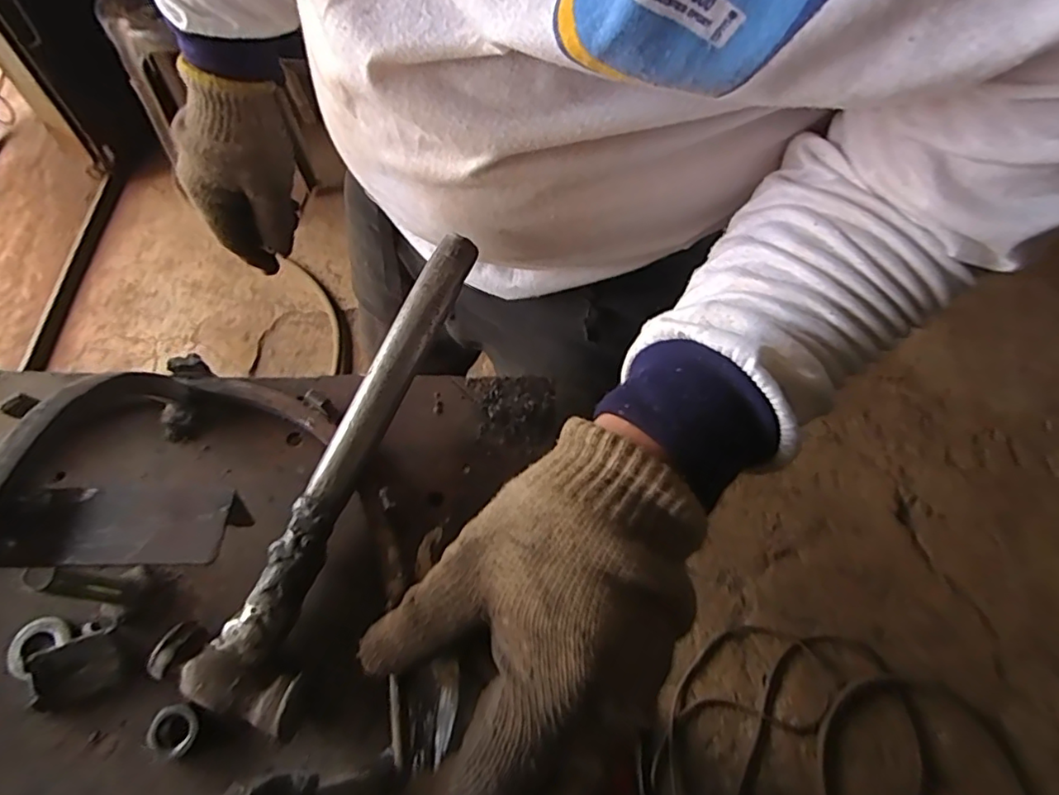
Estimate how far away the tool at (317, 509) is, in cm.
26.7
